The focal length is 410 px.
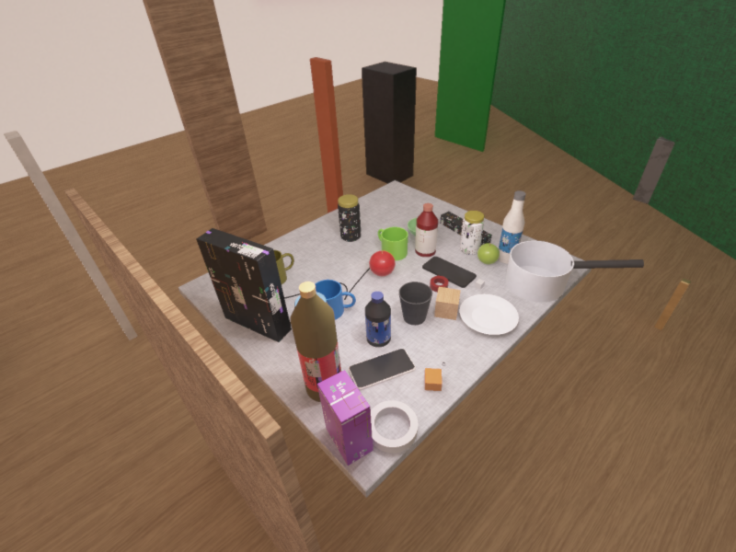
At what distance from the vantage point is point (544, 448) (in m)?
1.702

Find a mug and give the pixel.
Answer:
(394, 247)

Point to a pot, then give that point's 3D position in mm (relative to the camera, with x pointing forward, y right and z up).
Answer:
[548, 265], at (1253, 550, 32)

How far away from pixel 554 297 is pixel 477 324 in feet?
0.816

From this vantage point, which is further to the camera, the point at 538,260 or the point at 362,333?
the point at 538,260

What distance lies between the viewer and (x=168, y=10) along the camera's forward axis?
2042mm

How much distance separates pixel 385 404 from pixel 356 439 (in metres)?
0.136

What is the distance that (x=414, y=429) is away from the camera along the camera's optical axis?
853mm

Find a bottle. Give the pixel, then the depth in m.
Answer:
(426,232), 1.283 m

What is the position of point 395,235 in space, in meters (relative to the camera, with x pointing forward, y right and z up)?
(1.374, 0.091, 0.133)

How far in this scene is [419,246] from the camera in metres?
1.329

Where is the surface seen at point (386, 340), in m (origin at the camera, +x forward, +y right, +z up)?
(1.053, 0.048, -0.166)

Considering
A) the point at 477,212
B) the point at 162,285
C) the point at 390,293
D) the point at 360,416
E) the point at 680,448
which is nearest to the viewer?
the point at 360,416

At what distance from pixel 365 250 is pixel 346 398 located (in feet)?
2.304

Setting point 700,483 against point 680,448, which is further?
point 680,448

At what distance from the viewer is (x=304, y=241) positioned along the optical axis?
1.444m

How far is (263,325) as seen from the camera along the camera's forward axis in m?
1.070

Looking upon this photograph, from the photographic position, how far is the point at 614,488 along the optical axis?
5.146 ft

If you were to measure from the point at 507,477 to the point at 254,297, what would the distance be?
1263 mm

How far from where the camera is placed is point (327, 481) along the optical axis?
1633 mm
